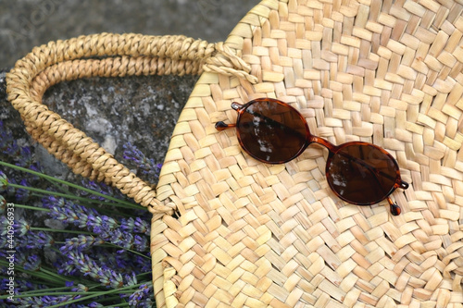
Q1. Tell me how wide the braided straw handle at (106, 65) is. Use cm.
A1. 16.4 cm

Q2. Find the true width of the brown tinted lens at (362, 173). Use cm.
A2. 5.0 cm

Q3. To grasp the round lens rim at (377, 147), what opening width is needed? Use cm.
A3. 5.5 cm

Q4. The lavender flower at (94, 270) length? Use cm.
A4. 4.6 cm

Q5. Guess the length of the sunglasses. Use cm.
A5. 13.7 cm

